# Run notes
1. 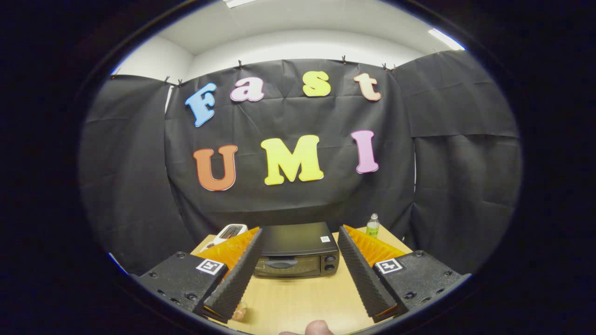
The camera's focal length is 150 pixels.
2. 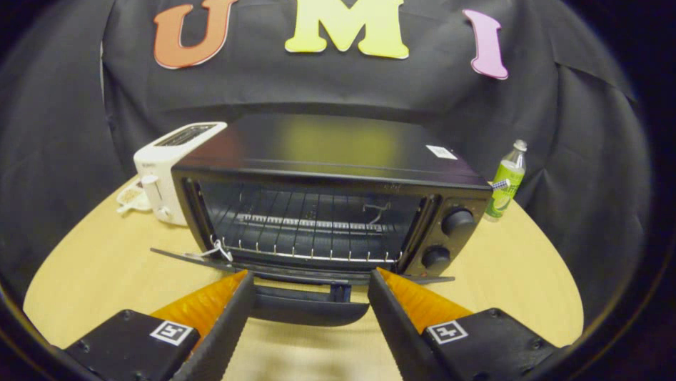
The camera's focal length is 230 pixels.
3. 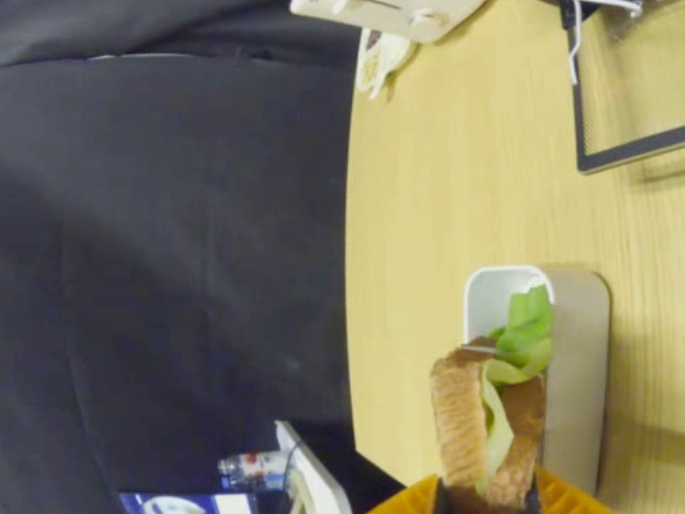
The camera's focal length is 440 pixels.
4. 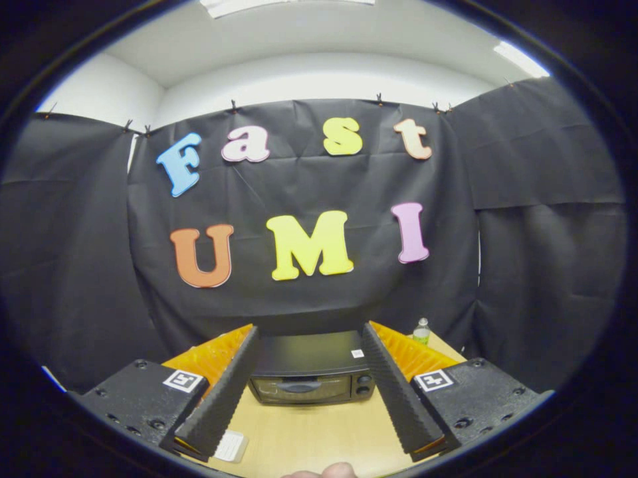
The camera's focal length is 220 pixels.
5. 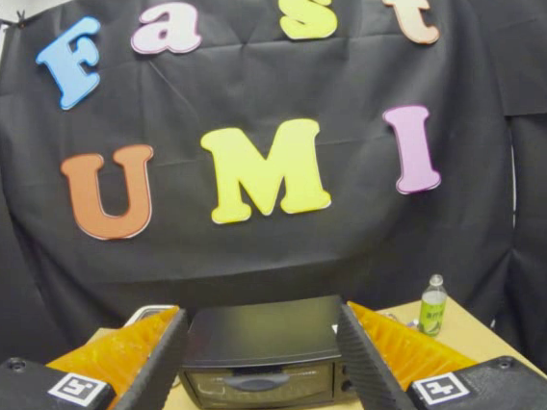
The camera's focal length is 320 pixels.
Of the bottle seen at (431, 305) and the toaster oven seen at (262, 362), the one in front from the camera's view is the toaster oven.
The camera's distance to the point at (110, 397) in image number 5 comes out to 6 centimeters.
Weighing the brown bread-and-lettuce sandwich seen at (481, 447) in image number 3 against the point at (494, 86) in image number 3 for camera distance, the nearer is the brown bread-and-lettuce sandwich seen at (481, 447) in image number 3.
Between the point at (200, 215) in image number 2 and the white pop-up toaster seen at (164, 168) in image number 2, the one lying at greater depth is the white pop-up toaster seen at (164, 168) in image number 2.
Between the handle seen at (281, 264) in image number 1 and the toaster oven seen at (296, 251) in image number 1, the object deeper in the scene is the toaster oven.
